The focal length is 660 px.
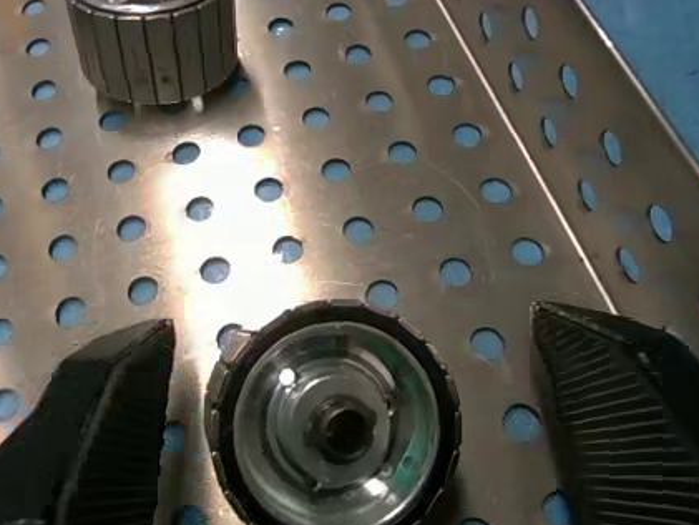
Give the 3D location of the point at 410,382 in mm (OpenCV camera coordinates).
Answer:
(8, 17, 94)

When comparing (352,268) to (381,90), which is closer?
(352,268)

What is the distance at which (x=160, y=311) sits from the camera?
12.0 cm

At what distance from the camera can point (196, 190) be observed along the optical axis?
0.131 m

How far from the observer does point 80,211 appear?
5.08 inches

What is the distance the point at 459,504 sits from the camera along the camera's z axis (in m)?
0.106

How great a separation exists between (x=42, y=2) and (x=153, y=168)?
68mm

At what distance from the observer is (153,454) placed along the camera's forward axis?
3.61 inches

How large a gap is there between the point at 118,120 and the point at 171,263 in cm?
4.0

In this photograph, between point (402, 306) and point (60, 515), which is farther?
point (402, 306)

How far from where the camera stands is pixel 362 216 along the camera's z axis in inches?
5.08

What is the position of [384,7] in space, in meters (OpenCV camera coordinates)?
(0.008, -0.062, 0.157)

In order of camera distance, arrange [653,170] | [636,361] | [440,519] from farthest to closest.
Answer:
[653,170]
[440,519]
[636,361]

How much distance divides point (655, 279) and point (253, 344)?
0.075 meters

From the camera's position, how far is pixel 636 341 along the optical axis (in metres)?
0.084

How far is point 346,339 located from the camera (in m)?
0.094

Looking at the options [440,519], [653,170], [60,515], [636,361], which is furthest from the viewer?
[653,170]

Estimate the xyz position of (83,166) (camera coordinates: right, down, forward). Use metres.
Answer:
(-0.057, -0.020, 0.134)

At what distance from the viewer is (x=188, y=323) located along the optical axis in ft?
0.391

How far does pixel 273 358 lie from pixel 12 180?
0.261 feet

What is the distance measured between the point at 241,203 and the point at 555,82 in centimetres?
7.1
